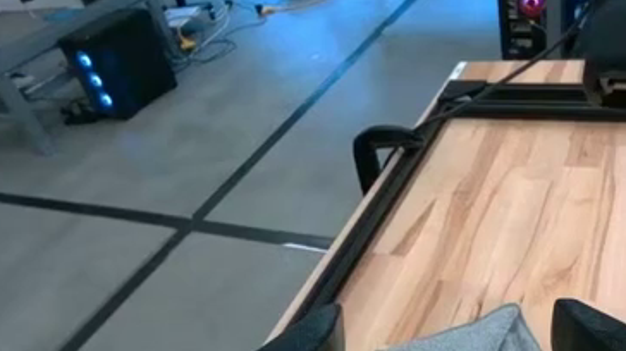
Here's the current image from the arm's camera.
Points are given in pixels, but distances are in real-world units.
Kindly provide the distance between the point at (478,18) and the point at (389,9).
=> 2.5 feet.
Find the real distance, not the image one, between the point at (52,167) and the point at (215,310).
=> 5.5 feet.
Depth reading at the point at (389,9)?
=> 13.2 feet.
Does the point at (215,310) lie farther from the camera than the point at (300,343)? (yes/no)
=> Yes.
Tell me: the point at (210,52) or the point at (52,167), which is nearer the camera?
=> The point at (52,167).
